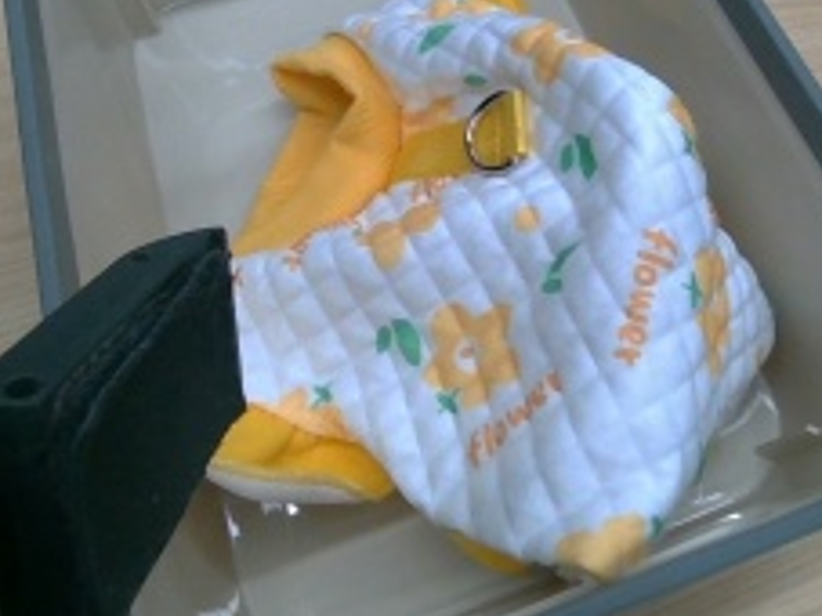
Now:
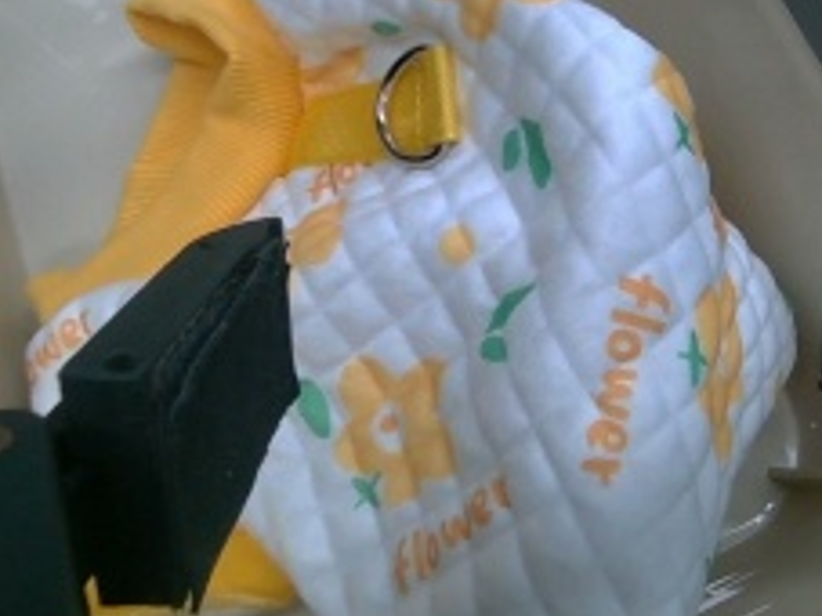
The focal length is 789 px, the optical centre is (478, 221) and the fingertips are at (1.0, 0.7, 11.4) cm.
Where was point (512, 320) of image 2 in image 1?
[565, 265]
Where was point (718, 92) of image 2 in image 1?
[718, 146]
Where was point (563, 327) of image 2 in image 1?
[603, 262]
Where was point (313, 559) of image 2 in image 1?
[404, 451]
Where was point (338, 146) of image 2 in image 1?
[433, 164]
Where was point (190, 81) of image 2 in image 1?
[311, 123]
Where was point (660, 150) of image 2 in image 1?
[672, 152]
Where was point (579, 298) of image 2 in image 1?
[616, 242]
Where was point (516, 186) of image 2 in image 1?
[569, 181]
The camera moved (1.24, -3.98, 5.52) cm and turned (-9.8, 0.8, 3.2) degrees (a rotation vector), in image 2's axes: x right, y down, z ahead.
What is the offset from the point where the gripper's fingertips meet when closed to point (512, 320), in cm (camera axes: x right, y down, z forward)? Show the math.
In image 1: (565, 265)
Lens distortion: small
Corrected for the turn = (565, 265) rotated by (9.8, -0.8, -3.2) degrees = (553, 125)
Shift in y = 125 - 320 = -195 px
Pixels from centre = 125 - 221 = -96 px
Depth = (focal length * move down - pixels from centre * move ahead) / shift = (789 * (-3.98) - (-96) * 5.52) / (-195) = (-3140.22 - (-529.92)) / (-195) = -2610.3 / (-195) = 13.4 cm
Right of the camera = (x - centre x) * depth / focal length = (512 - 478) * 13.4 / 789 = 0.6 cm
Down from the camera = (y - centre y) * depth / focal length = (320 - 221) * 13.4 / 789 = 1.7 cm
Offset = (right, down, depth) - fingertips = (0.6, 1.7, 13.4) - (1.0, 0.7, 11.4) = (-0.4, 1.0, 2.0) cm
Between the fingers? no
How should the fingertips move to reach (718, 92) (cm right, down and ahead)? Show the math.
In image 1: (718, 146)
Lens distortion: small
Corrected for the turn = (718, 146) rotated by (9.8, -0.8, -3.2) degrees = (705, -7)
Shift in y = -7 - 92 = -99 px
Pixels from centre = -7 - 221 = -228 px
Depth = (focal length * move down - pixels from centre * move ahead) / shift = (789 * (-3.98) - (-228) * 5.52) / (-99) = (-3140.22 - (-1258.56)) / (-99) = -1881.66 / (-99) = 19.0 cm
Right of the camera = (x - centre x) * depth / focal length = (718 - 478) * 19.0 / 789 = 5.8 cm
Down from the camera = (y - centre y) * depth / focal length = (92 - 221) * 19.0 / 789 = -3.1 cm
Offset = (right, down, depth) - fingertips = (5.8, -3.1, 19.0) - (1.0, 0.7, 11.4) = (4.8, -3.8, 7.6) cm
Between the fingers? no
